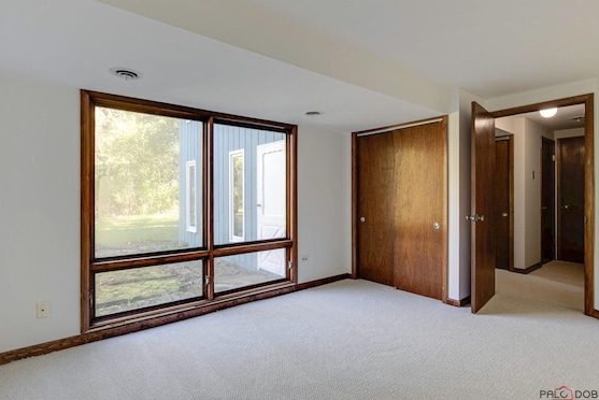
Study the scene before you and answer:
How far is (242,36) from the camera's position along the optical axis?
6.33ft

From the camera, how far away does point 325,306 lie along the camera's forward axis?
3515mm

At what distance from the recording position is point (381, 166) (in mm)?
4297

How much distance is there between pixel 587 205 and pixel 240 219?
3.40m

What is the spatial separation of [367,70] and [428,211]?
72.8 inches

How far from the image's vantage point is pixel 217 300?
11.3 feet

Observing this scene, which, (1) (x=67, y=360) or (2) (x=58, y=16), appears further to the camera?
(1) (x=67, y=360)

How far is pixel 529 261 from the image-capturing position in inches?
200

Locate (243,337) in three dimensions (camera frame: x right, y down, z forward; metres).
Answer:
(-0.45, 1.10, 2.78)

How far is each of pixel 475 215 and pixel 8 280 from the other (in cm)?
385

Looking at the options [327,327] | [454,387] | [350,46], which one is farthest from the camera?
[327,327]

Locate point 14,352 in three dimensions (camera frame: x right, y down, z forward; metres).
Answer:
(-1.97, 1.05, 2.39)

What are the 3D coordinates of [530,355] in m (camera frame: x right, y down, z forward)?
(1.64, 1.10, 2.45)

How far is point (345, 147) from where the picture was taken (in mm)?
4632

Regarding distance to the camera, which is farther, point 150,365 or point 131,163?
point 131,163

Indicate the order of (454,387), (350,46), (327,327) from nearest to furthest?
(454,387) → (350,46) → (327,327)

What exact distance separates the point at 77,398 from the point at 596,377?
3.11 meters

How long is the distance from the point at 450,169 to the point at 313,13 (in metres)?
2.29

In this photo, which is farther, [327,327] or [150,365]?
[327,327]

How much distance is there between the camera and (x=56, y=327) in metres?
2.56

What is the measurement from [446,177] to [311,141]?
63.8 inches

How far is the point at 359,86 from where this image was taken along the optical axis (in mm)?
2617

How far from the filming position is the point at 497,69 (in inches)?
114
